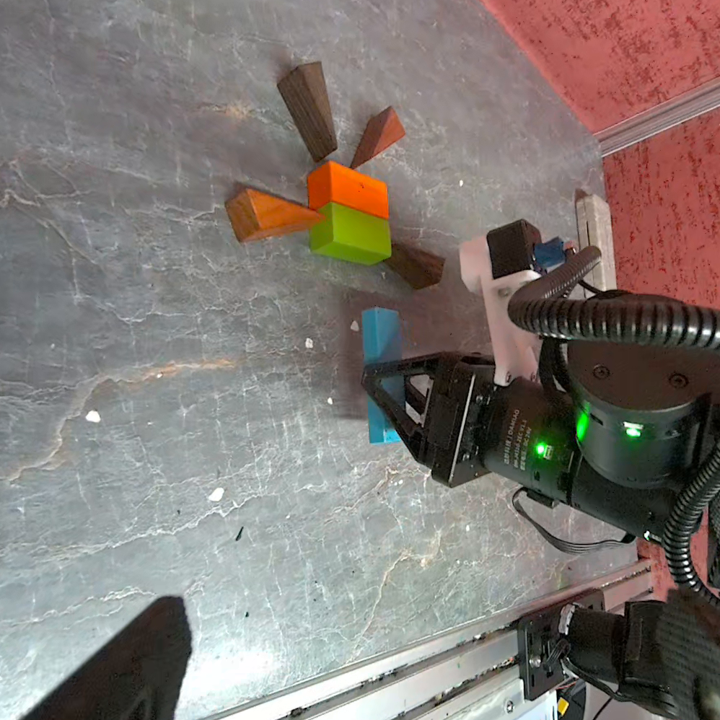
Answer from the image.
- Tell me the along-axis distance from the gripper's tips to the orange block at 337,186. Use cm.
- 32 cm
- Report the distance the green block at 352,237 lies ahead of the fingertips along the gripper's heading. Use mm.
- 304 mm
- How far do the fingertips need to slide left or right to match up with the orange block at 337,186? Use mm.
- 67 mm left
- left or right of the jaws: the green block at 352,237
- Left
